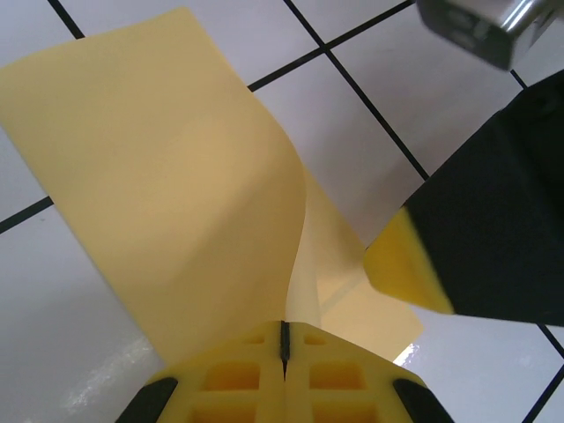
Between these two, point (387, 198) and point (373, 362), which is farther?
point (387, 198)

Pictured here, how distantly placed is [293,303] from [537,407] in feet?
0.415

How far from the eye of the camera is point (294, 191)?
0.521 ft

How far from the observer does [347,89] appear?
17.9 centimetres

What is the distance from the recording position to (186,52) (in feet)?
0.533

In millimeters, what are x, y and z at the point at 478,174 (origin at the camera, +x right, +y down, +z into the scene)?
(54, -11, 95)

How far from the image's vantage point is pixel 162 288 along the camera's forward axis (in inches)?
5.35

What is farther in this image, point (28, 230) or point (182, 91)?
point (182, 91)

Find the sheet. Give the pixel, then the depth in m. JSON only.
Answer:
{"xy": [177, 176], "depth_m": 0.148}

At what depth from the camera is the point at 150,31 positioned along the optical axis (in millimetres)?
161

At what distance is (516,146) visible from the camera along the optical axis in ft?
0.296

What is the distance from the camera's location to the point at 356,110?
0.581 ft

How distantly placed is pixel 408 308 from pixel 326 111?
102 millimetres

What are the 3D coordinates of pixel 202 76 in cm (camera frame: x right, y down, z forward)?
(-3.6, -6.4, 16.1)

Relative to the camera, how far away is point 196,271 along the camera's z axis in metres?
0.140

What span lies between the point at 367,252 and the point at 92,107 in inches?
5.07

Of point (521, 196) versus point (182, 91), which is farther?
point (182, 91)
